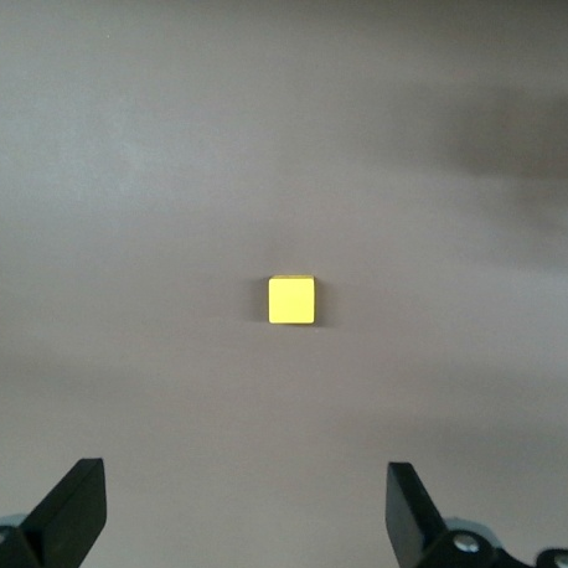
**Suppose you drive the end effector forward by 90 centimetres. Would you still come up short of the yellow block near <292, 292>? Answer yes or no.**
No.

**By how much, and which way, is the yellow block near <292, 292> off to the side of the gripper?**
Right 2.5 centimetres.

